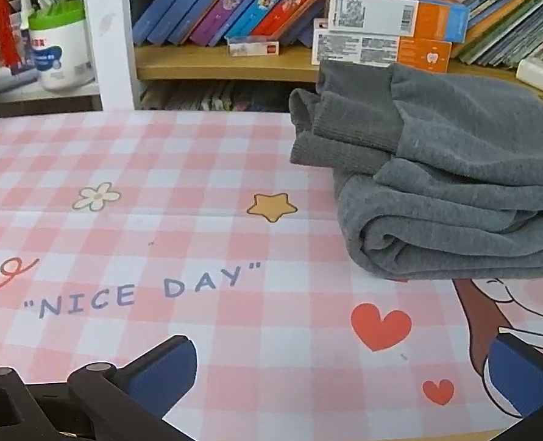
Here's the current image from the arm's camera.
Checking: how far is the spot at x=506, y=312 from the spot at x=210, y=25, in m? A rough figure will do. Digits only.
0.42
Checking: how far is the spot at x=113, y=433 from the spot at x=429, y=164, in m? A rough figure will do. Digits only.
0.23
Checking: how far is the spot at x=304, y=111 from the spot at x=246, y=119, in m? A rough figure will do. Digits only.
0.17
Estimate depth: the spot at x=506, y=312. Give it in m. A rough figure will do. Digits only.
0.25
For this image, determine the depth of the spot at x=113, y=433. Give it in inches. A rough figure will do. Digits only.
3
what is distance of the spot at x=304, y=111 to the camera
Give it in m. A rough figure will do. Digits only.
0.28
